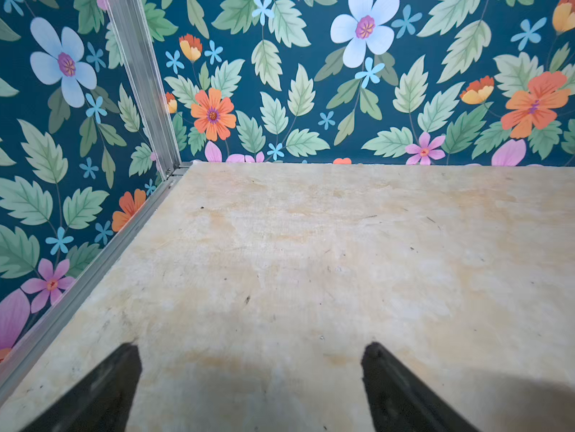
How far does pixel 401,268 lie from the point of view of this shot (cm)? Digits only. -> 26.3
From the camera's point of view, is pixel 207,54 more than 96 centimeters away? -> No
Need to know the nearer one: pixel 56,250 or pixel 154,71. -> pixel 56,250
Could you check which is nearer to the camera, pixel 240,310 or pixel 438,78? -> pixel 240,310
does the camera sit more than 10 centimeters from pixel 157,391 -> Yes
